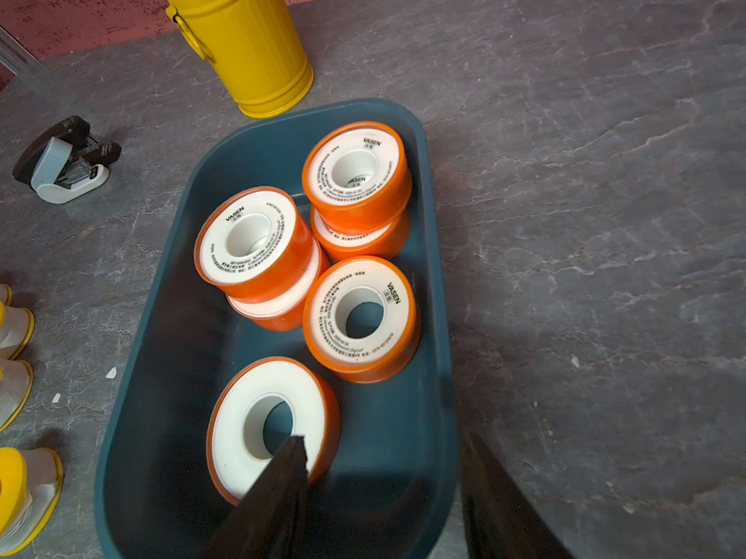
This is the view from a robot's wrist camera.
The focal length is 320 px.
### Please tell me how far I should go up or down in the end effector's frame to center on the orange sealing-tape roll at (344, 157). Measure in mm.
up by 57mm

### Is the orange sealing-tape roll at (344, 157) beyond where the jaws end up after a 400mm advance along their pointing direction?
no

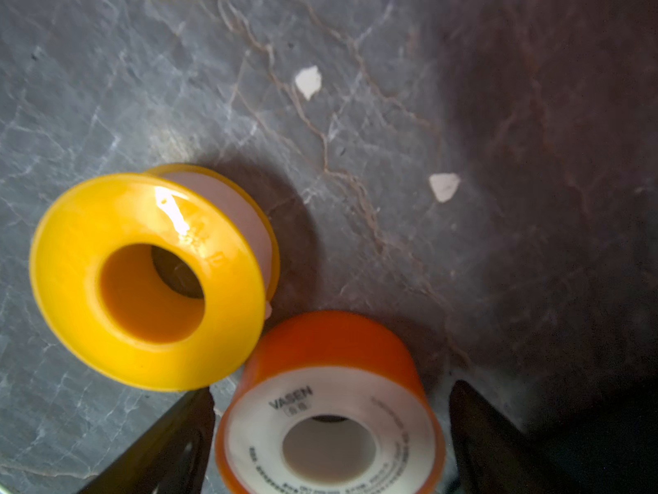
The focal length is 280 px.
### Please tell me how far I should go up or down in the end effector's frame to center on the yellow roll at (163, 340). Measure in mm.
up by 31mm

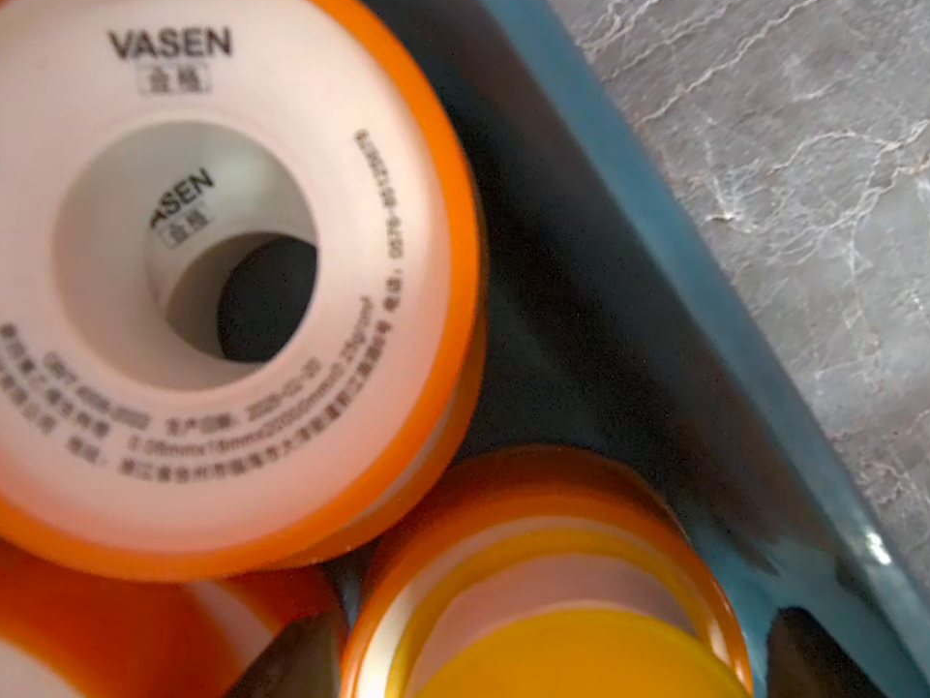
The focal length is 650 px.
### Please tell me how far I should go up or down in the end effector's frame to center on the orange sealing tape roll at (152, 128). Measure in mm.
up by 67mm

